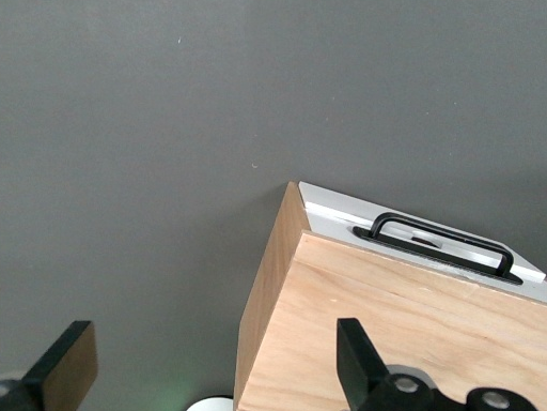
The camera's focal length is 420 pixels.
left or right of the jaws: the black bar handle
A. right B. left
A
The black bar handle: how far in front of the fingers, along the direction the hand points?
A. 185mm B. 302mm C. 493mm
B
